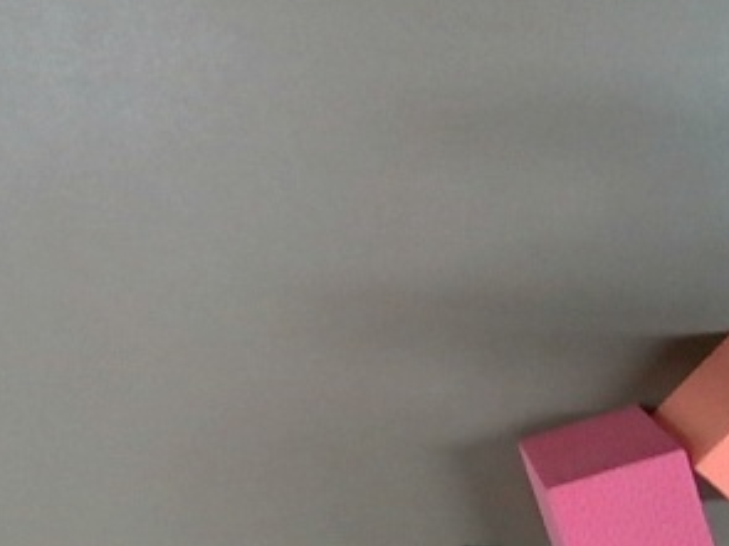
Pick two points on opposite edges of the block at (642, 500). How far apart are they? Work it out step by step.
True size ≈ 6.4 cm
Endpoints: (548, 528), (695, 485)
Size in pixels = sqrt((695 - 548)^2 + (528 - 485)^2) = 153 px
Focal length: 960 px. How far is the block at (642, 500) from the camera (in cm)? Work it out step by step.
Depth = focal length * true size / size in pixels = 960 * 6.4 / 153 = 40.2 cm
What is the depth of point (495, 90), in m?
0.448
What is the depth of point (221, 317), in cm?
47.7
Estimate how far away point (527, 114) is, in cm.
44.8
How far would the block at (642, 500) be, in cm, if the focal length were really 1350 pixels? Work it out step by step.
Depth = focal length * true size / size in pixels = 1350 * 6.4 / 153 = 56.5 cm
